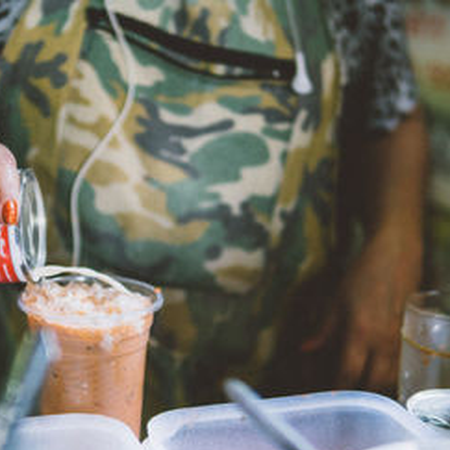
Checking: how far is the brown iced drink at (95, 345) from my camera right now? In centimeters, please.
65.4 cm
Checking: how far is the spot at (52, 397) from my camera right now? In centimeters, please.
66.5 cm
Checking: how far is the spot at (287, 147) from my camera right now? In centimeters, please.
97.6 cm
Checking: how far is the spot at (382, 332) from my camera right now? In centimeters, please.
97.9 cm
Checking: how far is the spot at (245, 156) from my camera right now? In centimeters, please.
96.0 cm
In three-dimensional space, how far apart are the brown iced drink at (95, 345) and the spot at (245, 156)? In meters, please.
0.358 m
